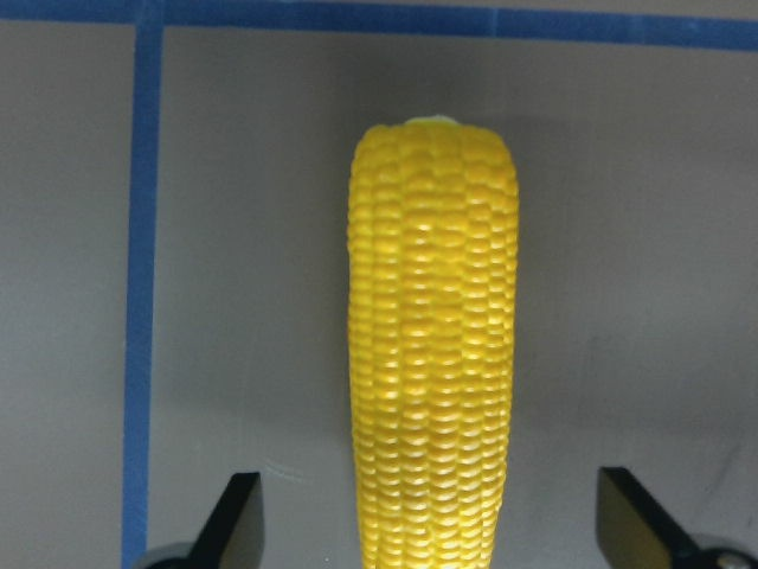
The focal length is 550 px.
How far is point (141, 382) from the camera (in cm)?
19.7
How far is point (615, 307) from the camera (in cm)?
18.5
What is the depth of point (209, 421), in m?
0.197
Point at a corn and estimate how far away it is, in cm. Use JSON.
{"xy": [432, 228], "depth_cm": 14.1}
